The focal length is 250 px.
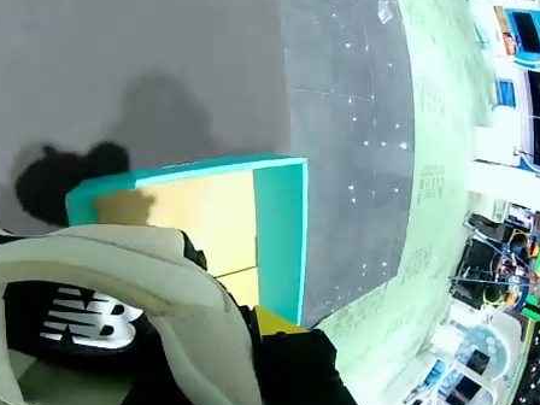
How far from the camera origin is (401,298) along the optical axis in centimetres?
264.2

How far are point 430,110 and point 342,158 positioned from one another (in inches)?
61.97

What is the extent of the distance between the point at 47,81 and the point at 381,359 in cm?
411.8

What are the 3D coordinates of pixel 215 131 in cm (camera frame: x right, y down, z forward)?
(-8.9, -11.8, 40.8)

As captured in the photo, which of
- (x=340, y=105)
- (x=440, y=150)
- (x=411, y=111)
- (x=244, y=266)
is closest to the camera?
(x=244, y=266)

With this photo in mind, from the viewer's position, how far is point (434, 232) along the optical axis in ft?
9.100

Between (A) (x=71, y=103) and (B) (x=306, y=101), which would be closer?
(A) (x=71, y=103)

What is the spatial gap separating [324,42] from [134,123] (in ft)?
4.804

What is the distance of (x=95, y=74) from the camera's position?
28.6 cm

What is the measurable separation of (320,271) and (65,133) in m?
1.710

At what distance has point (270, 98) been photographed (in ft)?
1.473

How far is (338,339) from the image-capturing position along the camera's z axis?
2103mm

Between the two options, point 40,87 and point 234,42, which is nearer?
point 40,87

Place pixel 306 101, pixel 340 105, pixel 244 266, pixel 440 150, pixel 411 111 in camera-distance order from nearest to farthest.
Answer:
pixel 244 266, pixel 306 101, pixel 340 105, pixel 411 111, pixel 440 150

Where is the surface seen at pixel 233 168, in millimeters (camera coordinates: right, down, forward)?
(-42, -40, 289)

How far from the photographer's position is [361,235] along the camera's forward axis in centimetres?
189.8

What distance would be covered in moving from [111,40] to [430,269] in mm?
3869

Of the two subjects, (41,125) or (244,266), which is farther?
(244,266)

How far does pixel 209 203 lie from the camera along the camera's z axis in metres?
0.419

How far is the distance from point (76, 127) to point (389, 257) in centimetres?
249.6

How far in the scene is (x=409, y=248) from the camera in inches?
95.64

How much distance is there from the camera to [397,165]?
1.995 metres

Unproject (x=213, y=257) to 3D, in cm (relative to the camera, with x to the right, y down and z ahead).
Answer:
(-10.0, 9.8, 44.4)
